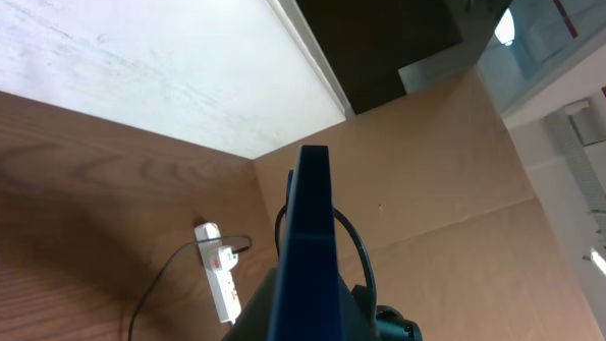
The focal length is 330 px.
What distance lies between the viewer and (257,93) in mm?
677

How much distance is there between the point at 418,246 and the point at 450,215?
0.429 feet

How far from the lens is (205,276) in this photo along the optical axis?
0.689 meters

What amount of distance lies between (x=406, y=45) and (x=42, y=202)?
81.4 centimetres

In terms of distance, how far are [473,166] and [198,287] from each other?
78.1cm

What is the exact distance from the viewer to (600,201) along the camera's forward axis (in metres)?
2.698

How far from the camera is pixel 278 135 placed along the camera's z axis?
1.004m

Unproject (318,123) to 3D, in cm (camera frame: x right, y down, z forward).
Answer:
(4.7, -14.3, 101.4)

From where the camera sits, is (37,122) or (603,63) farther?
(603,63)

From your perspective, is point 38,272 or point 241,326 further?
point 38,272

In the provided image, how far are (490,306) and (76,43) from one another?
1.065 meters

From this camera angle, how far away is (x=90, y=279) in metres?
0.451

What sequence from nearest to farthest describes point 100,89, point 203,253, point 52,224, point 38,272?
point 38,272 → point 52,224 → point 100,89 → point 203,253

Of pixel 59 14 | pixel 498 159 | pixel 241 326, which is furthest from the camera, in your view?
pixel 498 159

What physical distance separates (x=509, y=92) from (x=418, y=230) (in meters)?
2.530

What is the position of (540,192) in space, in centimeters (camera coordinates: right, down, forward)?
(218.1, 20.7, 298.5)

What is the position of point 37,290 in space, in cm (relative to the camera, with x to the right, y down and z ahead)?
(-30.8, 13.9, 38.5)

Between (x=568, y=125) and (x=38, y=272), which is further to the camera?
(x=568, y=125)

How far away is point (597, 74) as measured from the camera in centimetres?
207.0

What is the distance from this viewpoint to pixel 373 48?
80.2 cm

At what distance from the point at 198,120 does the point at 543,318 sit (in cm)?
99.5

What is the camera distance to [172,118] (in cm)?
66.5

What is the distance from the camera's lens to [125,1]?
0.360 m
